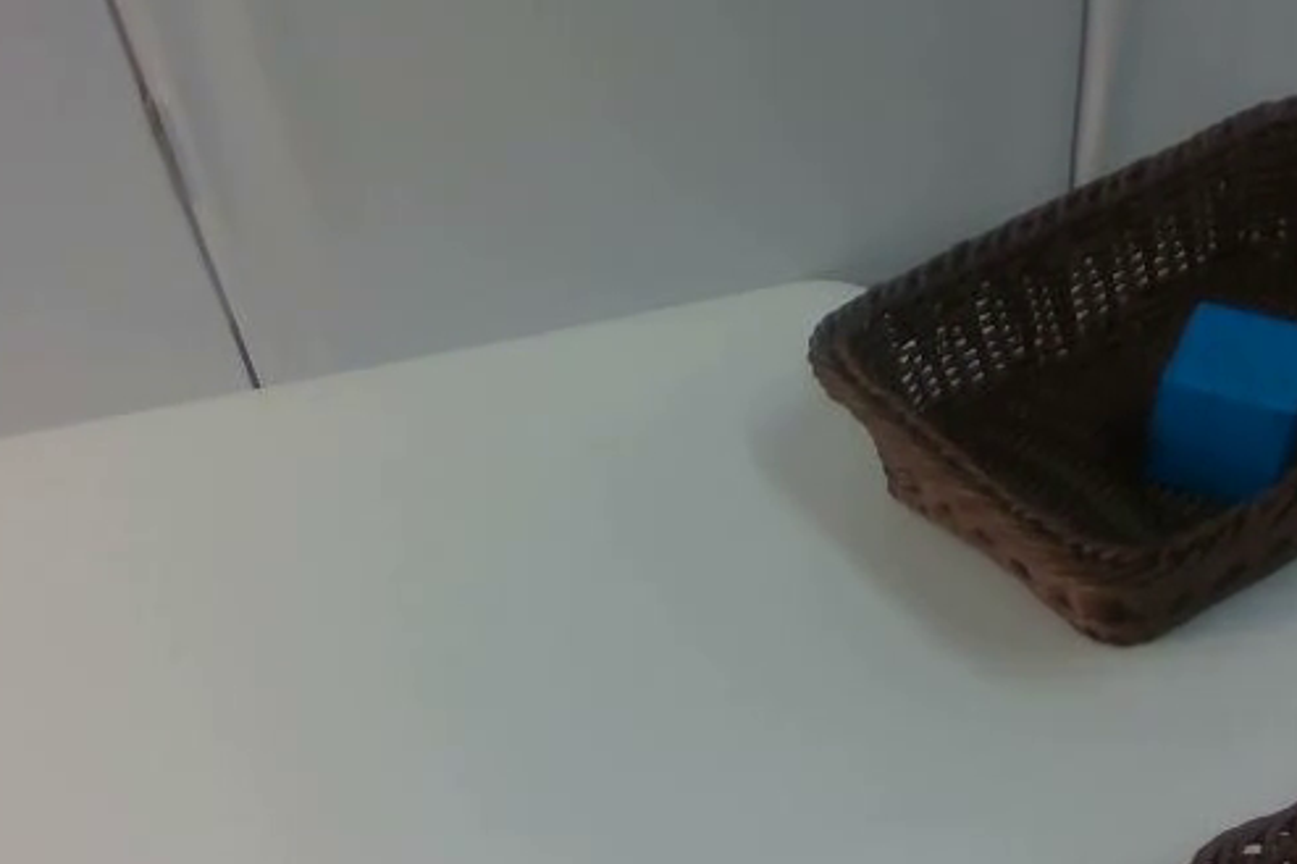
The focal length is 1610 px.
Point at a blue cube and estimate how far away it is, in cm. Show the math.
Position in the image: (1237, 397)
Opposite edges: (1199, 499), (1262, 313)
Apparent size = sqrt((1262 - 1199)**2 + (499 - 313)**2) = 196 px
Physical size ~ 7.3 cm
Distance from the camera = focal length * physical size / apparent size = 1610 * 7.3 / 196 = 60.0 cm
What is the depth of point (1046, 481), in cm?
64.1
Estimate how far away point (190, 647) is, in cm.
63.9
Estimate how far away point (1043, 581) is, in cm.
58.1
